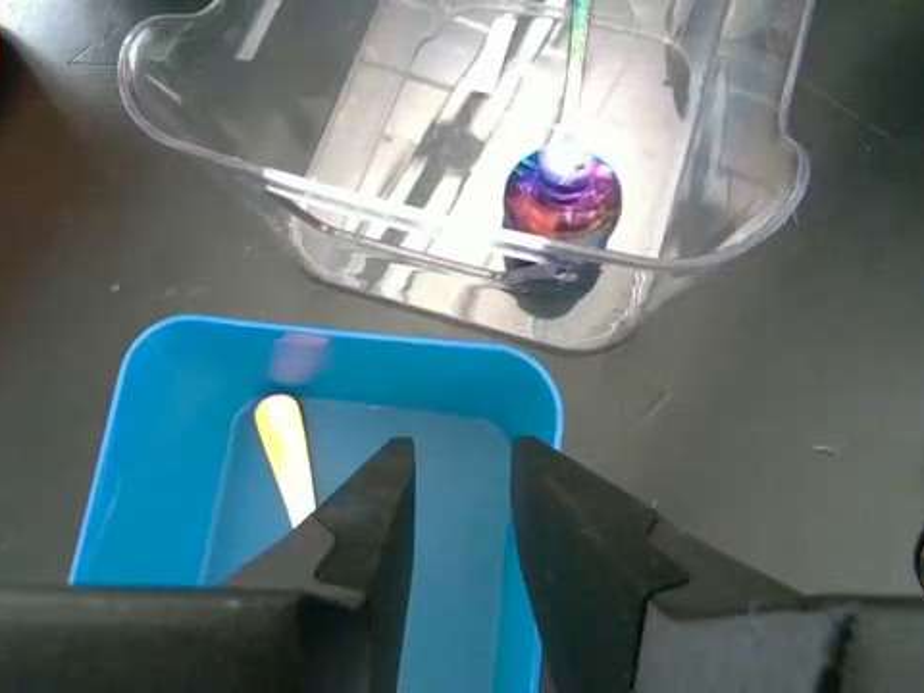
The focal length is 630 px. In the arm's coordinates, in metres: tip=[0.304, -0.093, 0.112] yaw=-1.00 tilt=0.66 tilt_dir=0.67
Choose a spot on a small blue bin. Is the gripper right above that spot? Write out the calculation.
Small blue bin: pixel (445, 505)
Going straight down, the gripper lands at: (459, 507)
Gap right in the image: about -0.005 m
Gap up in the image: about 0.001 m
Image right, in the arm's axes = (cos(yaw), sin(yaw)) = (cos(-1.00), sin(-1.00)) = (0.540, -0.841)
Image up, in the arm's axes = (-sin(yaw), cos(yaw)) = (0.841, 0.540)
Move = gap right * image right + gap up * image up = -0.005 * (0.540, -0.841) + 0.001 * (0.841, 0.540) = (-0.002, 0.005) m
New position = tip + move = (0.304, -0.093) + (-0.002, 0.005) = (0.302, -0.088) m
Distance to move = sqrt((-0.002)^2 + 0.005^2) = 0.005 m
Lined up (within 0.02 m)? 0.005 < 0.02, so yes
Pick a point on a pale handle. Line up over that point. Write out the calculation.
Pale handle: pixel (285, 453)
Going straight down, the gripper lands at: (459, 507)
Gap right in the image: about -0.065 m
Gap up in the image: about 0.021 m
Image right, in the arm's axes = (cos(yaw), sin(yaw)) = (cos(-1.00), sin(-1.00)) = (0.540, -0.841)
Image up, in the arm's axes = (-sin(yaw), cos(yaw)) = (0.841, 0.540)
Move = gap right * image right + gap up * image up = -0.065 * (0.540, -0.841) + 0.021 * (0.841, 0.540) = (-0.017, 0.066) m
New position = tip + move = (0.304, -0.093) + (-0.017, 0.066) = (0.287, -0.027) m
Distance to move = sqrt((-0.017)^2 + 0.066^2) = 0.068 m
Lined up before the move (within 0.02 m)? 0.068 >= 0.02, so no
